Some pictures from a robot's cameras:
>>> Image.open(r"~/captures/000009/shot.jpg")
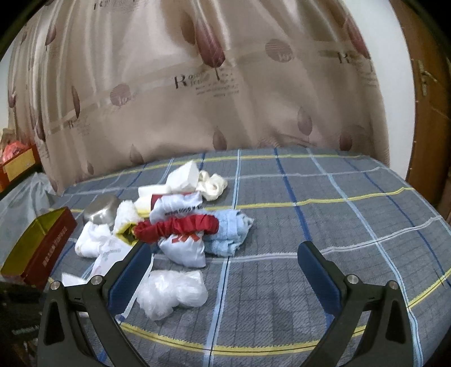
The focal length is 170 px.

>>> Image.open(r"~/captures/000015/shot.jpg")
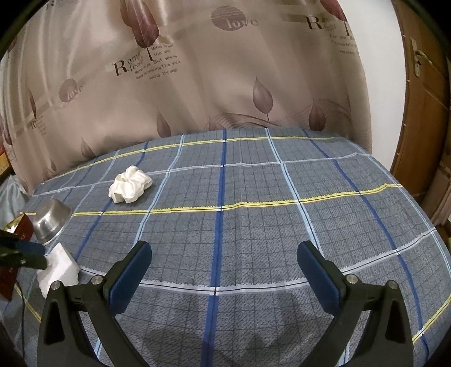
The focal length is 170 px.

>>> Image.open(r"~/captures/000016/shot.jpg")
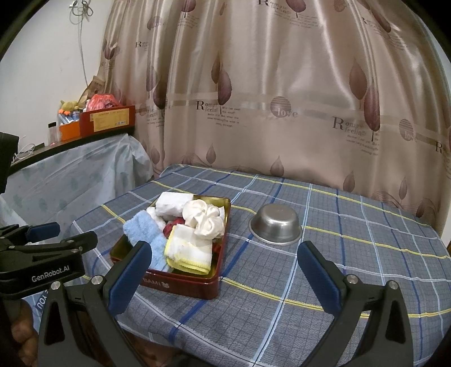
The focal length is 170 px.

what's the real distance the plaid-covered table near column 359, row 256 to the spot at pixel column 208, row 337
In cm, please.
Roughly 33.9 cm.
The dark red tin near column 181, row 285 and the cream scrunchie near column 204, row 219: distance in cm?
~11.1 cm
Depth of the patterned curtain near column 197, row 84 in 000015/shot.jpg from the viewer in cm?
It's roughly 35.6 cm from the lens.
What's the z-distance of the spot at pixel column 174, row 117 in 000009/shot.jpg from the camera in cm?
That's 47.8 cm.
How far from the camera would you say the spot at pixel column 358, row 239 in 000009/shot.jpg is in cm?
I'd say 17.7 cm.
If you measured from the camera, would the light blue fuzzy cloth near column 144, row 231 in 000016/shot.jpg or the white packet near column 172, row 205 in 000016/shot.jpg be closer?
The light blue fuzzy cloth sits closer.
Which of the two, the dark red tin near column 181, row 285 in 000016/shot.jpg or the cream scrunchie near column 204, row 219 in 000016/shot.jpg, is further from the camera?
The cream scrunchie, it's more distant.
